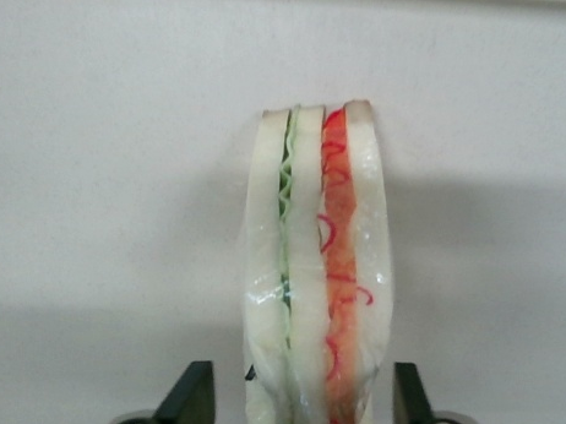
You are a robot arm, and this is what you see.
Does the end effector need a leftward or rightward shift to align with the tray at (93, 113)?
left
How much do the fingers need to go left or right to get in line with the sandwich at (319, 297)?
right 0.5 cm
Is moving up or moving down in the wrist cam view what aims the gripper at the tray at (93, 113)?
up
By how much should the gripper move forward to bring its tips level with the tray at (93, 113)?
5.1 cm
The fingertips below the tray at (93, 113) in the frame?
yes
